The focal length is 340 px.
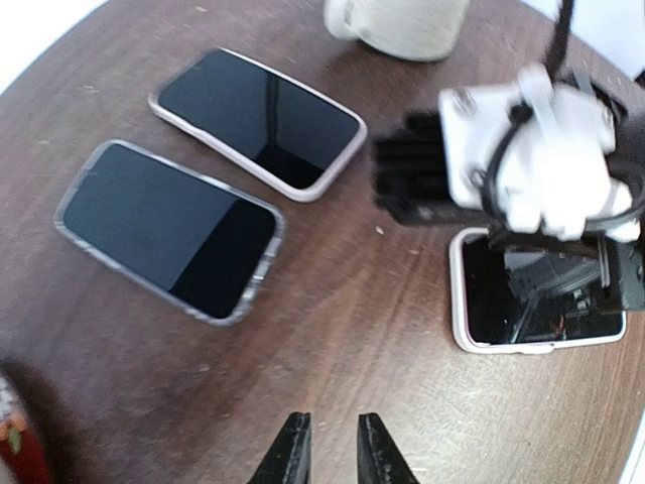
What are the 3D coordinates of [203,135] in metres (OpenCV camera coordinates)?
(-0.084, -0.077, 0.203)

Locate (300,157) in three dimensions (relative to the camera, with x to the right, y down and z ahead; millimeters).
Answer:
(-19, -59, 205)

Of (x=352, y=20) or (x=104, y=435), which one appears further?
(x=352, y=20)

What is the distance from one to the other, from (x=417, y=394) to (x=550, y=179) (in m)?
0.135

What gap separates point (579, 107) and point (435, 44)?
0.645 feet

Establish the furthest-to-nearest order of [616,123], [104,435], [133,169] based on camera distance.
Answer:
[133,169], [104,435], [616,123]

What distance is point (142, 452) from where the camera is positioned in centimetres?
15.0

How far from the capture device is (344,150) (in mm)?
210

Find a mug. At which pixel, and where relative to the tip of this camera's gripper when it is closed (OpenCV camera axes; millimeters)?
(398, 20), offset (52, -236, 130)

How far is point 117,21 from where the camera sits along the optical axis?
0.261 m

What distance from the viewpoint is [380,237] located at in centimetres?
20.4

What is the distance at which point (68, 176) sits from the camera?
198mm

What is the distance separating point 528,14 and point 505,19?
68 millimetres

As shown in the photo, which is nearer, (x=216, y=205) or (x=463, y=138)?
(x=463, y=138)

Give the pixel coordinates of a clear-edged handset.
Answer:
[166, 230]

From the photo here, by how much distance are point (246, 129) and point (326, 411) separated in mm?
178

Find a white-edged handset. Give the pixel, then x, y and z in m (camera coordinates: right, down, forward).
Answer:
(257, 120), at (-0.049, -0.087, 0.210)

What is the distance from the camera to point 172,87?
21.5cm

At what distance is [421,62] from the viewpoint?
262 millimetres

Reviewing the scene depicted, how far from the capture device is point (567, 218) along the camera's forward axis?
99 mm
